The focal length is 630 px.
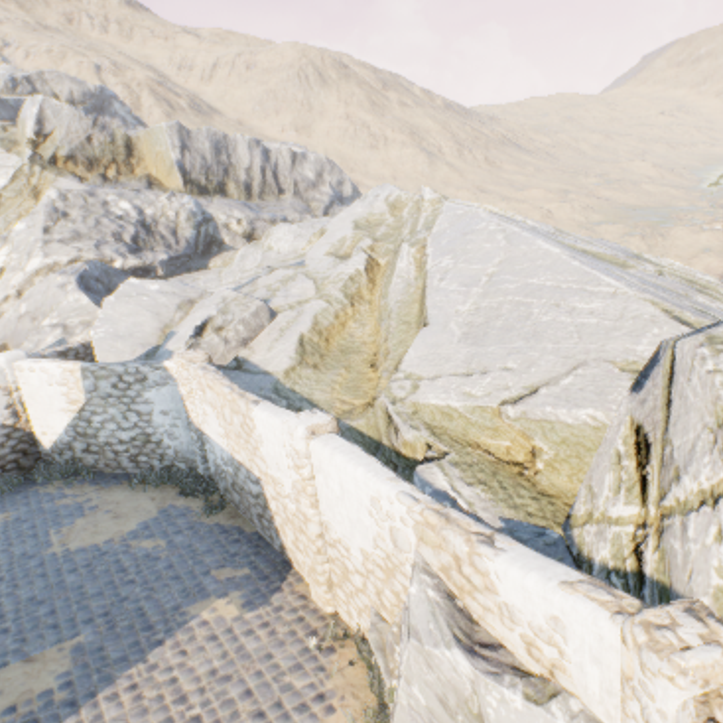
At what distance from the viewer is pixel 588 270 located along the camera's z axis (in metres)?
12.1

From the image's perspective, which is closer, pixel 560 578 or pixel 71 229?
pixel 560 578

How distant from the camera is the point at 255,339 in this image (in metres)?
17.8

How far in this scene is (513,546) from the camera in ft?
19.8

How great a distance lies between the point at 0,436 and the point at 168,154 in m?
22.7

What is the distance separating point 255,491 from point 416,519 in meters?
6.22

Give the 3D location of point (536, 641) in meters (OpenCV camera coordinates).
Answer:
(1.63, 2.59, 5.54)

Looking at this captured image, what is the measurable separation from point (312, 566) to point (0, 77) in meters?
50.0

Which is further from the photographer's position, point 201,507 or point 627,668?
point 201,507

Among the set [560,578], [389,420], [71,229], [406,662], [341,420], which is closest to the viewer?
[560,578]

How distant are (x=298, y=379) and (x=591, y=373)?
7.58 m

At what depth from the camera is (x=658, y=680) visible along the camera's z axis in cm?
399

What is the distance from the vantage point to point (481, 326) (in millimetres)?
12489

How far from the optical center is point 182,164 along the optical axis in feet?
118

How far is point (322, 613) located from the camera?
401 inches

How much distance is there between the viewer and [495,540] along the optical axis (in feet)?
20.3

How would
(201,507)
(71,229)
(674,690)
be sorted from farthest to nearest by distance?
(71,229), (201,507), (674,690)

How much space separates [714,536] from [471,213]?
13890 millimetres

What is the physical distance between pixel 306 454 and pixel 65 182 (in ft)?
95.1

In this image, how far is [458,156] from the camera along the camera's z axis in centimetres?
7573

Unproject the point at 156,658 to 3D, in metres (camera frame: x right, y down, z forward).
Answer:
(-3.07, 4.55, 9.77)

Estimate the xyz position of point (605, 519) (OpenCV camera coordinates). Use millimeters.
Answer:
(2887, 1861, 7057)

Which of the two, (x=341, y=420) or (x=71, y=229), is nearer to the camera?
(x=341, y=420)
